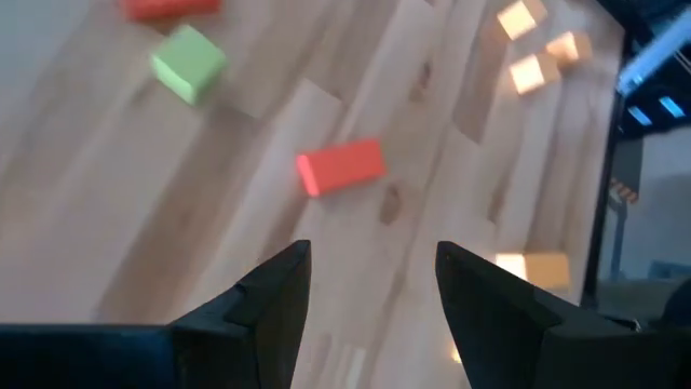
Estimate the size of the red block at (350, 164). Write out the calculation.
Real size: about 6.4 cm
Edges: (302, 177), (382, 157)
Size in the image = sqrt((382 - 302)^2 + (177 - 157)^2) = 82 px
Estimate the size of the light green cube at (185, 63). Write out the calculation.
Real size: about 3.9 cm
Edges: (167, 86), (206, 38)
Size in the image = sqrt((206 - 167)^2 + (86 - 38)^2) = 62 px
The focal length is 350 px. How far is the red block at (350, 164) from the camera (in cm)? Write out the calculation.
Depth = focal length * real size / size in the image = 350 * 6.4 / 82 = 27.3 cm
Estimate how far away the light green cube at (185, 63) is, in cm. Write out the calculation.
Depth = focal length * real size / size in the image = 350 * 3.9 / 62 = 22.0 cm
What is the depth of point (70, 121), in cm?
20.1
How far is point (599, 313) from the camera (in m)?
0.376
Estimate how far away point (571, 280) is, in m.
0.369
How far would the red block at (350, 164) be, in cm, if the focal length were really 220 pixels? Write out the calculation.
Depth = focal length * real size / size in the image = 220 * 6.4 / 82 = 17.2 cm
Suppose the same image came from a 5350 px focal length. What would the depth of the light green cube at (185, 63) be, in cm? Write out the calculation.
Depth = focal length * real size / size in the image = 5350 * 3.9 / 62 = 336.5 cm
